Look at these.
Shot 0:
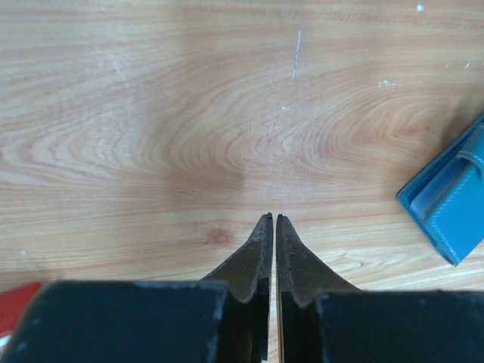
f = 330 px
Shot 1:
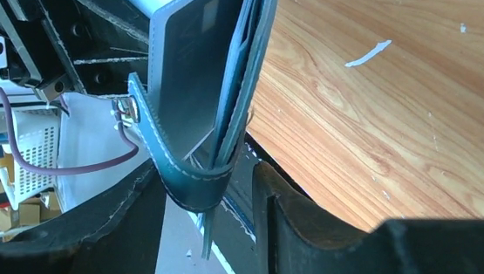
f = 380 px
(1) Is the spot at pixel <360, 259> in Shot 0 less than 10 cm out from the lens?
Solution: No.
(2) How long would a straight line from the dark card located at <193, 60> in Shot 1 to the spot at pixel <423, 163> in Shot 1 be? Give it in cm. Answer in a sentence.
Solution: In the real scene, the dark card located at <193, 60> in Shot 1 and the spot at pixel <423, 163> in Shot 1 are separated by 16.0 cm, point to point.
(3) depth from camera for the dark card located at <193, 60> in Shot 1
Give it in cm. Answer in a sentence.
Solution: The dark card located at <193, 60> in Shot 1 is at a depth of 11.4 cm.
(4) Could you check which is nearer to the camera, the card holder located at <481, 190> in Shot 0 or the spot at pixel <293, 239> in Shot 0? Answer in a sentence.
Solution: In the comparison between the card holder located at <481, 190> in Shot 0 and the spot at pixel <293, 239> in Shot 0, the closer to the camera is the spot at pixel <293, 239> in Shot 0.
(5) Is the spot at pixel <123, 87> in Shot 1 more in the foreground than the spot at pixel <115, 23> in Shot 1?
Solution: No.
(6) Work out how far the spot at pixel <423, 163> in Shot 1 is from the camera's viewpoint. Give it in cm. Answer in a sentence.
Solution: Seen from the camera, the spot at pixel <423, 163> in Shot 1 lies at a depth of 21.6 cm.
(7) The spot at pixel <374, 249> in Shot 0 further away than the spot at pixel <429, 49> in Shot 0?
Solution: Yes.
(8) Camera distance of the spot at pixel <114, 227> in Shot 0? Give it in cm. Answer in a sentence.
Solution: Along the camera's viewing axis, the spot at pixel <114, 227> in Shot 0 is 17.3 cm out.
